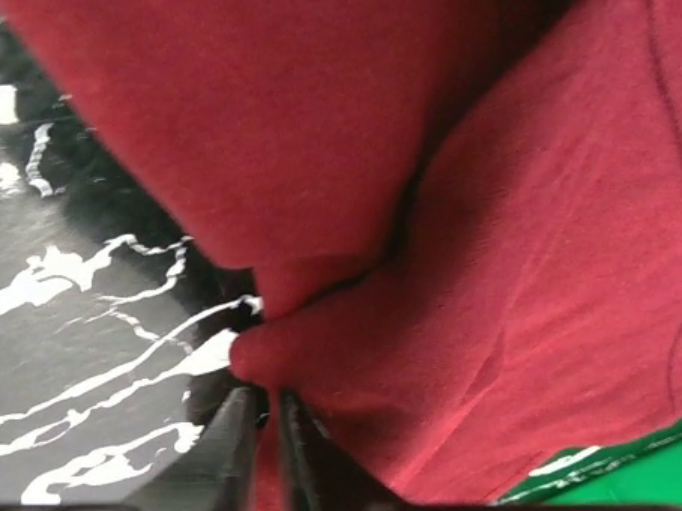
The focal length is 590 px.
gripper tip distance to the maroon cloth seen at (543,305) (m)	0.078
